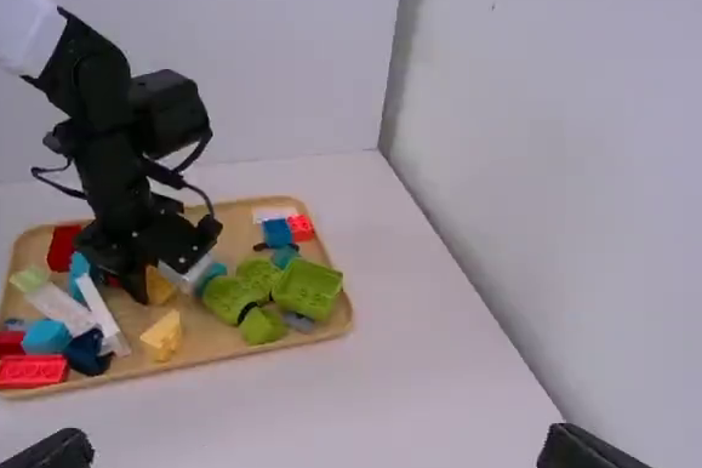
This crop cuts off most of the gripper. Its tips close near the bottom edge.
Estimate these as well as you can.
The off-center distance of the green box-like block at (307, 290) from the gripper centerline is 1.2 cm to the left.
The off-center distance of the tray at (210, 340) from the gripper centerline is 11.6 cm to the left.
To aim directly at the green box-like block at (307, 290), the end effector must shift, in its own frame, down.
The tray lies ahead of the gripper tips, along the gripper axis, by 36.2 cm.
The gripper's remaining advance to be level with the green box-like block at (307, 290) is 40.5 cm.
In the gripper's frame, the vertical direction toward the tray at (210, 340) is down.
